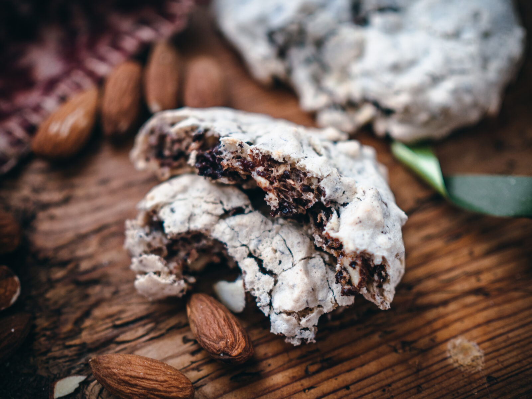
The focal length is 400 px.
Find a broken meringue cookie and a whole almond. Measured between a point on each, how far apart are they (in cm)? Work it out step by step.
Broken meringue cookie: pixel (292, 185), depth ≈ 8.6 cm
Whole almond: pixel (122, 99), depth ≈ 12.4 cm
Gap in the image plane ≈ 5.8 cm
Depth gap = 12.4 - 8.6 = 3.8 cm
Straight-line distance = √(gap in the image plane² + depth gap²) = √(5.8² + 3.8²) = 6.9 cm
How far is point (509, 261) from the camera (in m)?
0.108
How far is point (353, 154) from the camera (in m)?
0.103
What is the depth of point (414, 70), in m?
0.116
